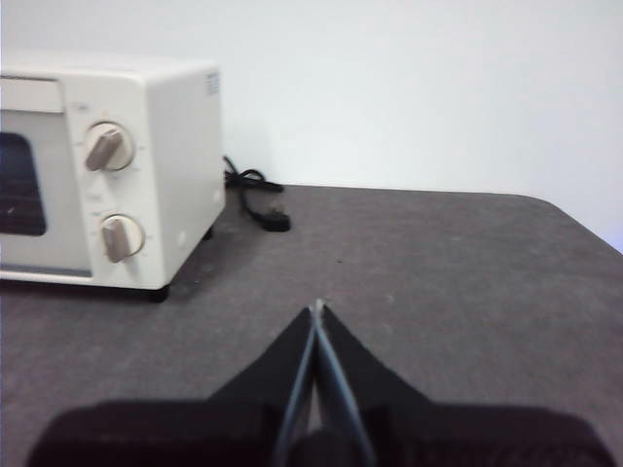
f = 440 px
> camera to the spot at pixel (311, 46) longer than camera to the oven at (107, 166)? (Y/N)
Y
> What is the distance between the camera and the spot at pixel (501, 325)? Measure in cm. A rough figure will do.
41 cm
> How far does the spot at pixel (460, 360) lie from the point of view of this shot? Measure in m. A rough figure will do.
0.36 m
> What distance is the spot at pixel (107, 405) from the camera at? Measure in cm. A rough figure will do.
6 cm
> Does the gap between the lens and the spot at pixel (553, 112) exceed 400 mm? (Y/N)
Y
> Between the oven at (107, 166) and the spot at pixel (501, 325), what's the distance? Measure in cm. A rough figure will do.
37 cm
